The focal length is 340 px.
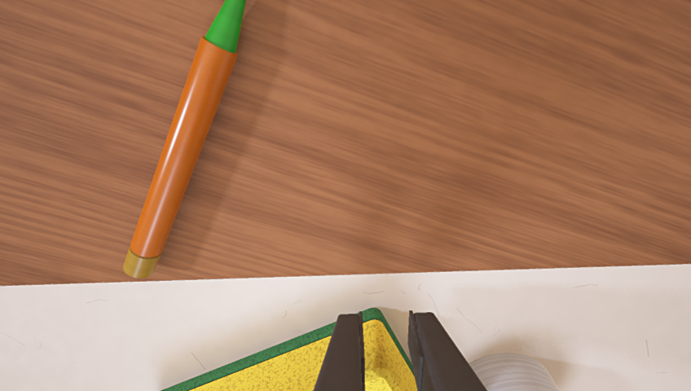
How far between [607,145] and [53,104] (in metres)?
0.184

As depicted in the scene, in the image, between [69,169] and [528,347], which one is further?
[528,347]

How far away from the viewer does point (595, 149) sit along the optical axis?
0.116 m

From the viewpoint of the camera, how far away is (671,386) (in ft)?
0.524

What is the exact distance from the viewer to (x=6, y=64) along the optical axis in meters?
0.106

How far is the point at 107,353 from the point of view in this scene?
5.96 inches

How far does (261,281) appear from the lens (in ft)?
0.448

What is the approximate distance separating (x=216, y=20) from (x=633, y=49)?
124 millimetres

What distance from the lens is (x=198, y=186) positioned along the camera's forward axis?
0.121 metres

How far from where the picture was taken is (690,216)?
12.6 cm

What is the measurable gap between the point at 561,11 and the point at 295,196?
0.330 feet

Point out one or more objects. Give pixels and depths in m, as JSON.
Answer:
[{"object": "pen", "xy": [186, 138], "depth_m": 0.104}]

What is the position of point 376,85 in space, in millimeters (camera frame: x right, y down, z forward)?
(10, -35, 108)

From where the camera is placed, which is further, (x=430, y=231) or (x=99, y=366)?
(x=99, y=366)

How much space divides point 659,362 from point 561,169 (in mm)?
113

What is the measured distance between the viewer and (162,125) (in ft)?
0.371

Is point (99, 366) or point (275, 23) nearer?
point (275, 23)

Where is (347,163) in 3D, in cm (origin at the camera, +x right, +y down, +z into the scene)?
(0.1, -1.1, 11.8)
